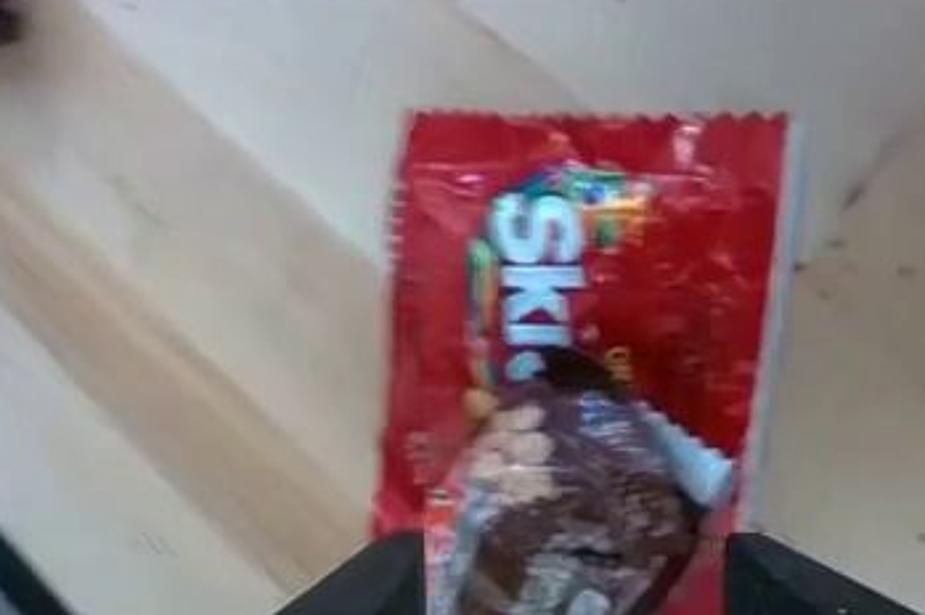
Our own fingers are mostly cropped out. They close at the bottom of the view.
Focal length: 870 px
what's the side-to-side gap from the fingers to the brown-wrapped candy @ (557, 568)
Answer in a sentence. The sideways correction needed to align the end effector with the brown-wrapped candy @ (557, 568) is 0.4 cm left.
From where this photo was taken, how far away is the brown-wrapped candy @ (557, 568)? Tell me briefly. The brown-wrapped candy @ (557, 568) is at a depth of 13.7 cm.
